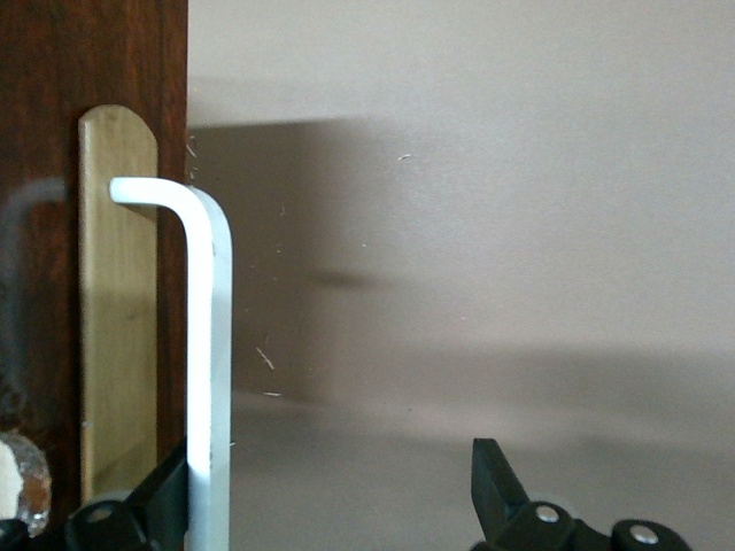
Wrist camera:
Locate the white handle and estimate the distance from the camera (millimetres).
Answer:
<207, 355>, 120 mm
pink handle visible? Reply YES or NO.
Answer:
NO
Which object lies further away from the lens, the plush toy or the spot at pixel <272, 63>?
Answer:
No plush toy in view, so I can't say.
